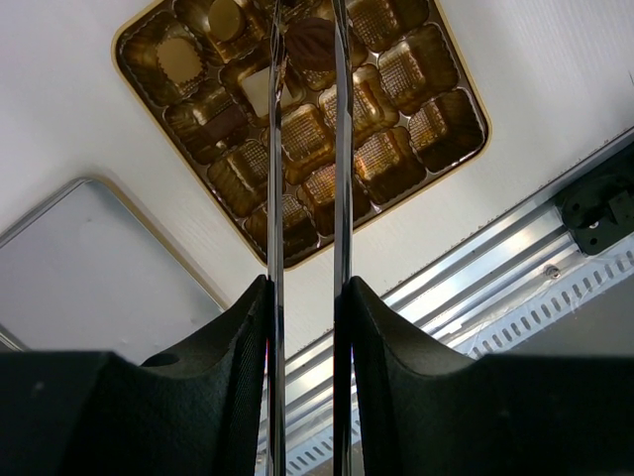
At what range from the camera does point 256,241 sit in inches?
10.83

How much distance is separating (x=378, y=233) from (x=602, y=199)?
19.1 cm

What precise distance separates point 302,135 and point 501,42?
16.5 centimetres

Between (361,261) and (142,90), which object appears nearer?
(142,90)

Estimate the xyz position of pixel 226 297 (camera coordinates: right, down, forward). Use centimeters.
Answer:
(-8.1, 5.0, 34.4)

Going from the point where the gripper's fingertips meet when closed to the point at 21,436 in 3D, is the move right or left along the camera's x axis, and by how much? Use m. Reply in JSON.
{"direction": "left", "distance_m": 0.020}

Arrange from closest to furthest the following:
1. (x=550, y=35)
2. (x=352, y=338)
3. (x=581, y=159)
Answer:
1. (x=352, y=338)
2. (x=550, y=35)
3. (x=581, y=159)

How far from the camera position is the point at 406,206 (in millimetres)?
327

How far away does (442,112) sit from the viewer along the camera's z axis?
28.5 cm

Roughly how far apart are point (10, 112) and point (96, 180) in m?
0.072

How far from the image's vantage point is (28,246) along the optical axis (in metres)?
0.314

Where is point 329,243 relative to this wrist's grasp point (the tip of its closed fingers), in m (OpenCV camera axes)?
(0.011, -0.016, 0.125)

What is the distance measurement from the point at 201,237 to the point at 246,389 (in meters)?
0.258

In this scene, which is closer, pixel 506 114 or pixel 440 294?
pixel 506 114

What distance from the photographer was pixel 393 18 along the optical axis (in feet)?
0.838

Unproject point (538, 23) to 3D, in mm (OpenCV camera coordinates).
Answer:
(162, -159, 282)

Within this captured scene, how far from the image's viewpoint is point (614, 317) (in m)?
0.382

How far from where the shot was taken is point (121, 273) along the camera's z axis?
32.9cm

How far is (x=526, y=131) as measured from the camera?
31.1cm

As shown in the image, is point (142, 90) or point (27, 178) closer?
point (142, 90)

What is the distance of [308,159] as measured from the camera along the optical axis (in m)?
0.274

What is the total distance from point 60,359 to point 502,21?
0.337m

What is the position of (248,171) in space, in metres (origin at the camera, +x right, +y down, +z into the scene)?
(-0.051, -0.051, 0.285)

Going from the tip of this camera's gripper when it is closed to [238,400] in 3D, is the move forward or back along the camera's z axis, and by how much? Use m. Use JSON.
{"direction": "back", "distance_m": 0.077}

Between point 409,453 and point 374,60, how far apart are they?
0.222m

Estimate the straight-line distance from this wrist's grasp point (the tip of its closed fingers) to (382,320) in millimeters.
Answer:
53

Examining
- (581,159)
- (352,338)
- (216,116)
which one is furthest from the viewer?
(581,159)
